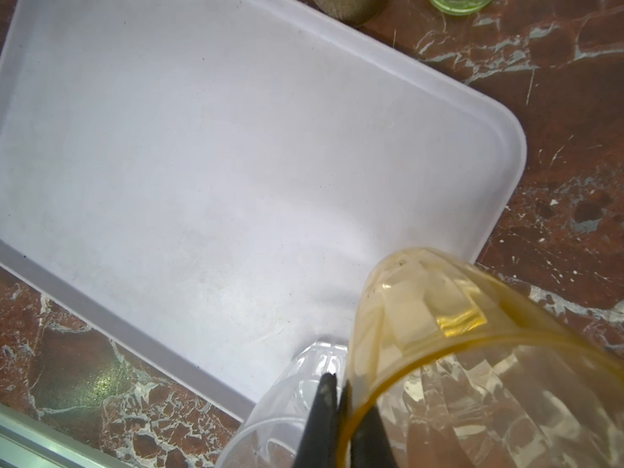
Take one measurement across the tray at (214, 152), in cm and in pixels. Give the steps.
Actual size ≈ 27.2 cm
Edge pixels: (133, 351), (308, 7)
Apparent size = √((308 - 133)² + (351 - 7)²) = 386 px
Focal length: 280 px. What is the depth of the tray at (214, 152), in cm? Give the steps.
Depth = focal length × actual size / apparent size = 280 × 27.2 / 386 = 19.7 cm
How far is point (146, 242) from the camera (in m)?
0.228
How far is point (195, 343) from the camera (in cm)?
22.8
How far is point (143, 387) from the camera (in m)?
0.240
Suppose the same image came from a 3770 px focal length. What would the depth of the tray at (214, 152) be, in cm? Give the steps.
Depth = focal length × actual size / apparent size = 3770 × 27.2 / 386 = 265.7 cm
